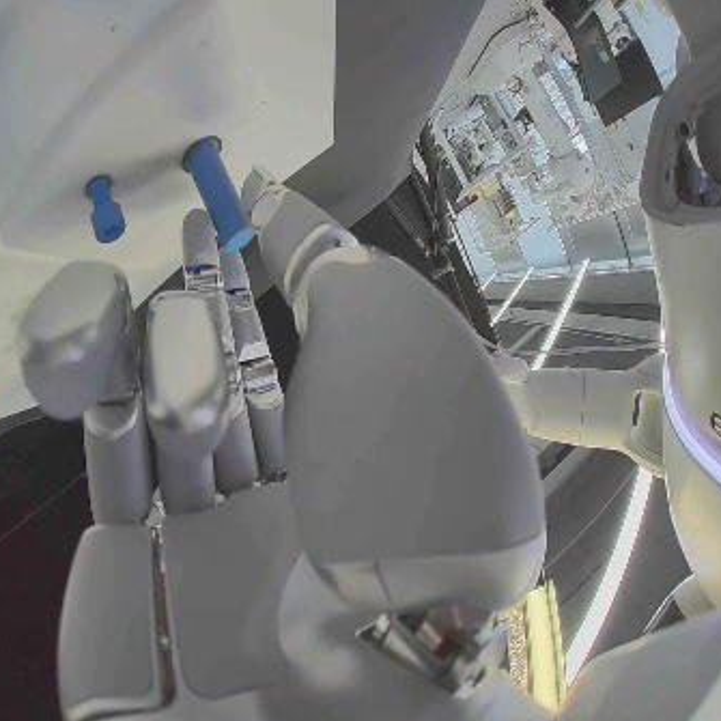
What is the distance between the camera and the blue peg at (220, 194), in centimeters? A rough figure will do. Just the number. 11
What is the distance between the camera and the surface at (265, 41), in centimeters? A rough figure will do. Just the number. 9
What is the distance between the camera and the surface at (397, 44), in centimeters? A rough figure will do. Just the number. 14
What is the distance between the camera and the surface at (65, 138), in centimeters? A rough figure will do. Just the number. 5
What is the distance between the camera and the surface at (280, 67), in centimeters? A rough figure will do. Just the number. 10
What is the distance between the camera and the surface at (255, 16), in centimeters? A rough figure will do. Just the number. 7
